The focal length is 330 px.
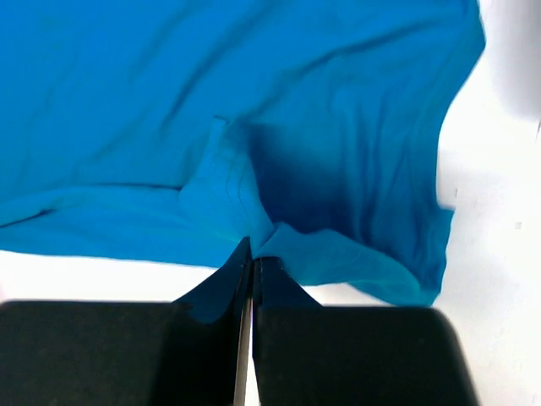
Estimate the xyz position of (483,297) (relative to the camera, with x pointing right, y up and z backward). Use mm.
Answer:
(174, -73, -269)

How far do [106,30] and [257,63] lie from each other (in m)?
0.147

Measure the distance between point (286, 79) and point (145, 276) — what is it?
0.252m

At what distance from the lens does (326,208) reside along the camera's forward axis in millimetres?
285

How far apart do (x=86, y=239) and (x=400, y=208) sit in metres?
0.329

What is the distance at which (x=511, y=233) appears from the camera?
0.250 metres

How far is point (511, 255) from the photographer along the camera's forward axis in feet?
0.833

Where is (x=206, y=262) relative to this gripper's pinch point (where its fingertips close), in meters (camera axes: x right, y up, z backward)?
(-0.057, -0.038, -0.180)

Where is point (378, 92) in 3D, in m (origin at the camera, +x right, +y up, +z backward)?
(0.081, 0.087, -0.249)

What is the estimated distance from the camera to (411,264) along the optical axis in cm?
27.5

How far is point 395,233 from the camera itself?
274mm

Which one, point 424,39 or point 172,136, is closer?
point 424,39

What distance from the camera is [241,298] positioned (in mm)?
83

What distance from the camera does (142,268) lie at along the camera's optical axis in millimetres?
360

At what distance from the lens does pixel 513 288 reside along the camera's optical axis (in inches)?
10.24

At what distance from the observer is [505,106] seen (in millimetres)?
229

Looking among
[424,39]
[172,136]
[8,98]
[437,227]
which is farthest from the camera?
[8,98]

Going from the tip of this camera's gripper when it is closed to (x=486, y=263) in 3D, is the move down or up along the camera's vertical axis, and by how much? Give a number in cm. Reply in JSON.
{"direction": "down", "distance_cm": 2.7}

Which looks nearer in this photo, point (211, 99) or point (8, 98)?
point (211, 99)

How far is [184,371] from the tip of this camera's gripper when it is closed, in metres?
0.110

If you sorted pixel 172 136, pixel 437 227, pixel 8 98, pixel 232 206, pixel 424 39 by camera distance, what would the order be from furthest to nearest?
pixel 8 98 > pixel 172 136 > pixel 437 227 > pixel 424 39 > pixel 232 206

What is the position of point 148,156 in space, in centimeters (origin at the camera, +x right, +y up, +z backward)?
(-11.8, 4.9, -31.7)

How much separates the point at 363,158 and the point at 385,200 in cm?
3.8

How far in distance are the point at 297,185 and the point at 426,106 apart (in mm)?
116

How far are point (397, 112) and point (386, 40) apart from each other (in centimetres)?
5.2

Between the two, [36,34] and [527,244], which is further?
[36,34]

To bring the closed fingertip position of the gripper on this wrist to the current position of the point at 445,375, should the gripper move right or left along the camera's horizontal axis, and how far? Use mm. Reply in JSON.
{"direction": "right", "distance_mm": 22}
